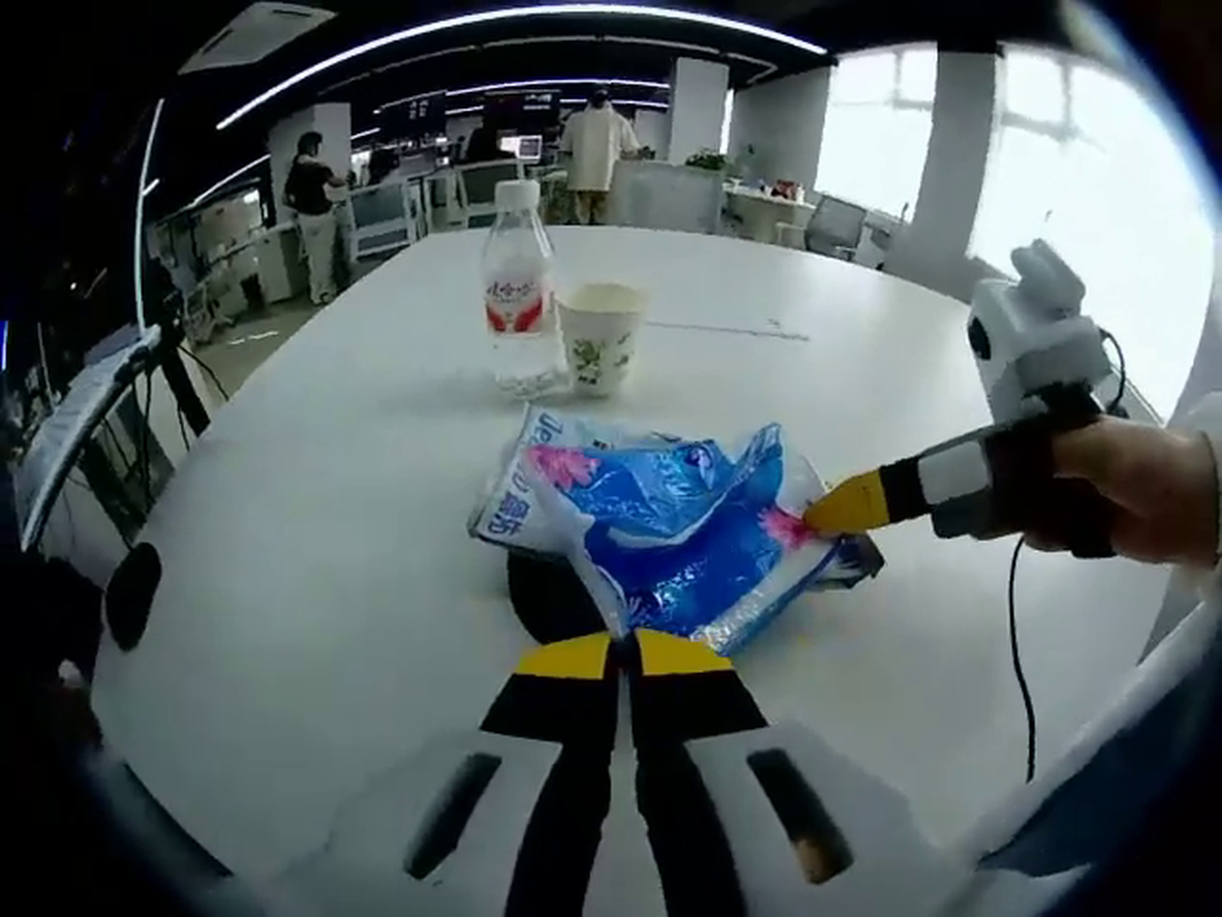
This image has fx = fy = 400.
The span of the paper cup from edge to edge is 2.3 in.
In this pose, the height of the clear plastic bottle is 6.5 in.
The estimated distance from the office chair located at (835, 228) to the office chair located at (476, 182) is 98.4 in.
